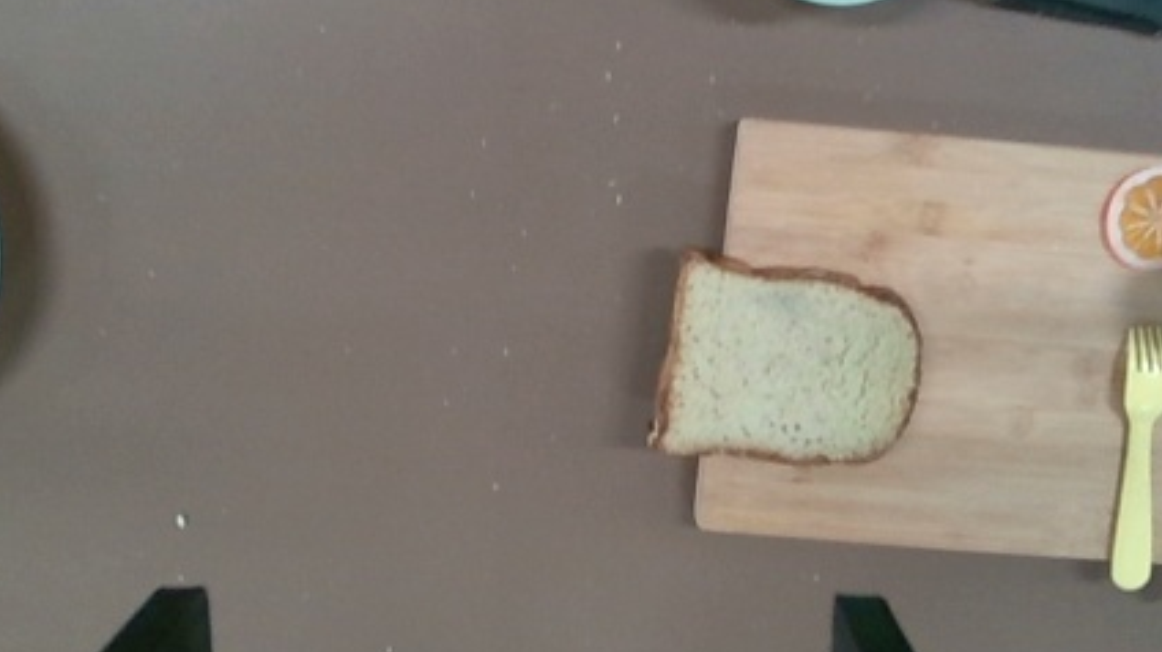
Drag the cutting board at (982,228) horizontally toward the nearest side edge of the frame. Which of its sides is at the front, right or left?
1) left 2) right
2) right
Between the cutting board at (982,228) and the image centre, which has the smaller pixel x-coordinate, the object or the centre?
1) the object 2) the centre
2) the centre
